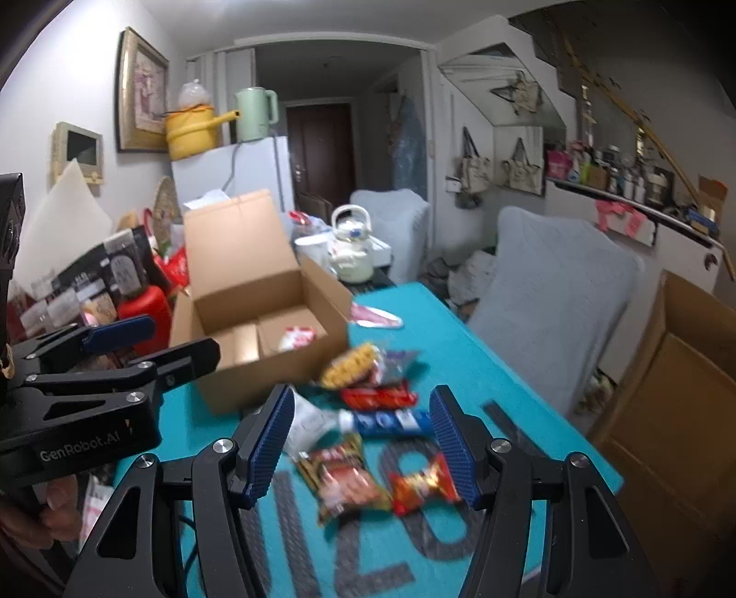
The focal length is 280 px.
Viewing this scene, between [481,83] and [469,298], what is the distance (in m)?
1.806

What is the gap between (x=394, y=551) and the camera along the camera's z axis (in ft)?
0.656

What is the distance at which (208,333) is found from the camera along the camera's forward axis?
1.742 feet

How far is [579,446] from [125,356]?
0.770 meters

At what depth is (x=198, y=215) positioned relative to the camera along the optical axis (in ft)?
1.845

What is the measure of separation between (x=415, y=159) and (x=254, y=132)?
4.816 feet

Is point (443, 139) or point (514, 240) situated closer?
point (514, 240)

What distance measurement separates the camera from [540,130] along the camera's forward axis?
1832 millimetres

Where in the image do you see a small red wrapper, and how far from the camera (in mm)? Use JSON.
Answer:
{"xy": [426, 483], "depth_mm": 235}

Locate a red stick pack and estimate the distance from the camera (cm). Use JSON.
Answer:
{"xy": [377, 398], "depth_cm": 33.8}

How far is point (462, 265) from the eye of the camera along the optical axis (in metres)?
1.853

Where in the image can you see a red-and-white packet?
(299,338)

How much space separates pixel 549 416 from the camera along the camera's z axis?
0.300 m

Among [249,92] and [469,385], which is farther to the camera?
[249,92]

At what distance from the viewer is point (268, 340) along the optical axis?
20.03 inches

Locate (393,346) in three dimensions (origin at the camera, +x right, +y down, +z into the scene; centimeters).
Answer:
(5.5, 5.6, 48.4)

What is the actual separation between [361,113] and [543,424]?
4.026m

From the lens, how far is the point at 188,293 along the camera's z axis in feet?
1.807

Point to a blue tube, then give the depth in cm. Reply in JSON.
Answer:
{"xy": [391, 421], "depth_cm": 31.7}

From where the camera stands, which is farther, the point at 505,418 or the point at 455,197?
the point at 455,197

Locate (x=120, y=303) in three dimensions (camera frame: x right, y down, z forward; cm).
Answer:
(-43.3, -1.7, 37.1)

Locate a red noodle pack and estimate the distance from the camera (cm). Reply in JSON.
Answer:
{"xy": [343, 483], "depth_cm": 24.2}

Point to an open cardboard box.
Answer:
[272, 377]
